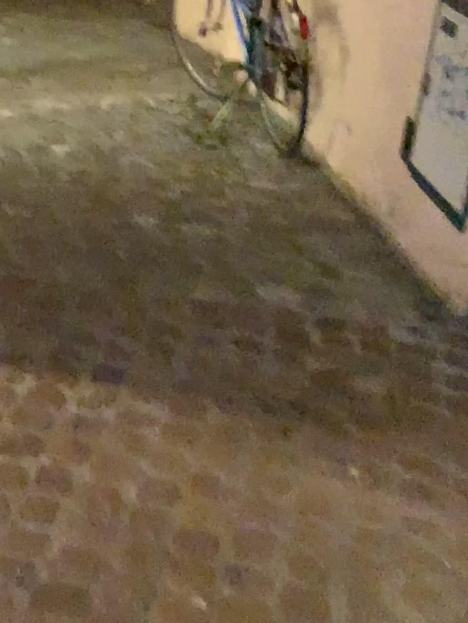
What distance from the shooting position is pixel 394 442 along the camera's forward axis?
8.14 ft

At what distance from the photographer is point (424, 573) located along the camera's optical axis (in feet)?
6.80

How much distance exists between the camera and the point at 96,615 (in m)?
1.84

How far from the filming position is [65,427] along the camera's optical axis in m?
2.36

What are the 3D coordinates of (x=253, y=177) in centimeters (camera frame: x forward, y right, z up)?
(431, 7, 51)

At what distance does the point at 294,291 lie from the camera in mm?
3199

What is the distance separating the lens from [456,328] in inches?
121

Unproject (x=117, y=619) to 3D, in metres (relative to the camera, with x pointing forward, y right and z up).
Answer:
(1.83, -0.20, -0.52)

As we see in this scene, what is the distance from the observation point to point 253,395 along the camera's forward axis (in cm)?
259

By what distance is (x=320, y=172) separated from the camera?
4.35 m

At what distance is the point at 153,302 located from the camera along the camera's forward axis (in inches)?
118

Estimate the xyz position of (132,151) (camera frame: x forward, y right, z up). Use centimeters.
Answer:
(453, -41, 65)
